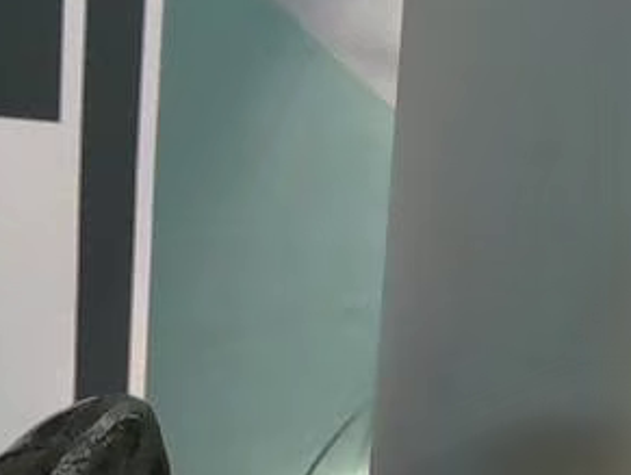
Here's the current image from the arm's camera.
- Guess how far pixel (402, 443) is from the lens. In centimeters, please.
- 7 cm
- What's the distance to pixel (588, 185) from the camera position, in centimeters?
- 6 cm
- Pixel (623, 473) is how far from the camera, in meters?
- 0.07 m
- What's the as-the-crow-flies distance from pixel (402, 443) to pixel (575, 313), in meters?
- 0.02 m
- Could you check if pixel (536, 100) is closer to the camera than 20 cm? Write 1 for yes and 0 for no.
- 1
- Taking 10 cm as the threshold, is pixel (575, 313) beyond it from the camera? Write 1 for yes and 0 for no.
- 0
